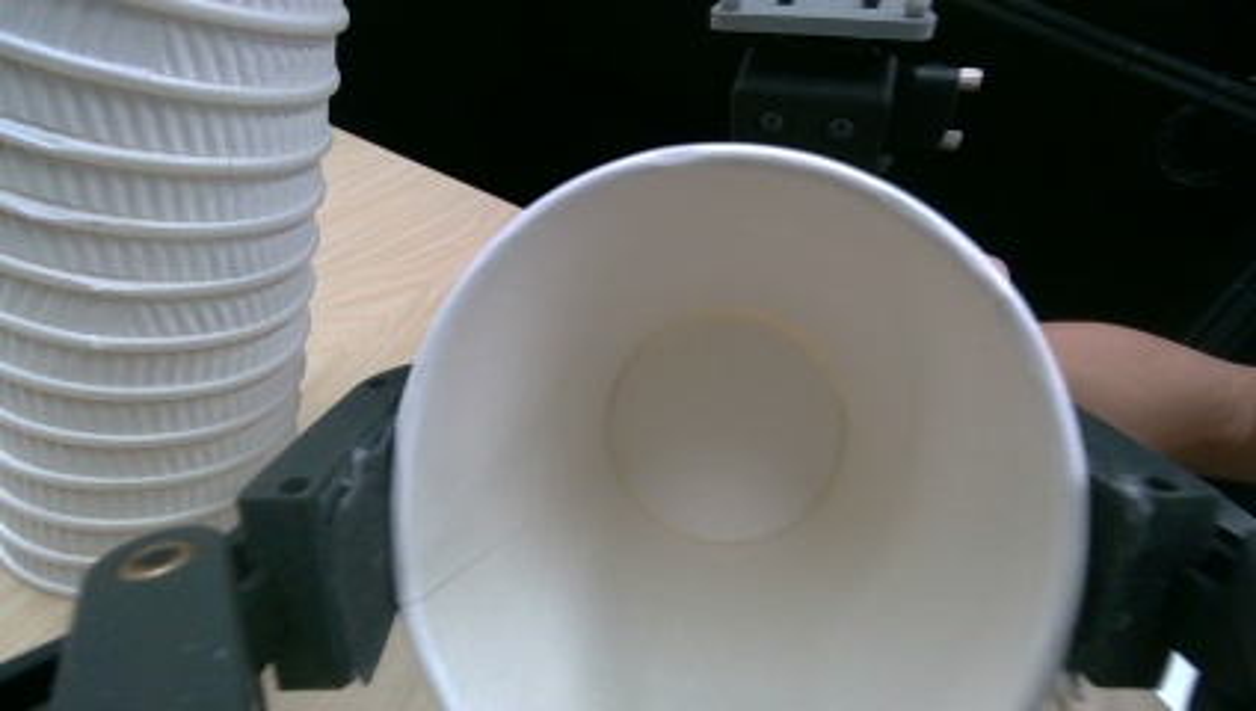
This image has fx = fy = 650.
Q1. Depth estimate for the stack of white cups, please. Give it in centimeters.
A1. About 13.0 centimetres.

